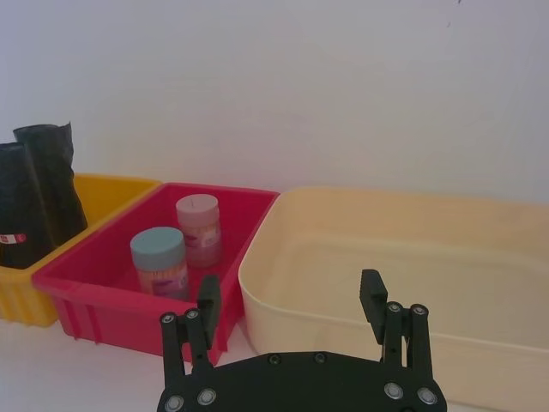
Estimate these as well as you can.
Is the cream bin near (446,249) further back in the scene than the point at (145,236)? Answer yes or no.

yes

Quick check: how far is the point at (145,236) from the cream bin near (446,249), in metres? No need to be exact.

0.36 m

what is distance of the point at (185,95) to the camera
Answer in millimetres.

491 mm

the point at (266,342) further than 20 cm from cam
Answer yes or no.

yes

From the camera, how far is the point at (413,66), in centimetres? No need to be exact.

39 cm

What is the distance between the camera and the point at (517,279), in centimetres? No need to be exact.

38 cm

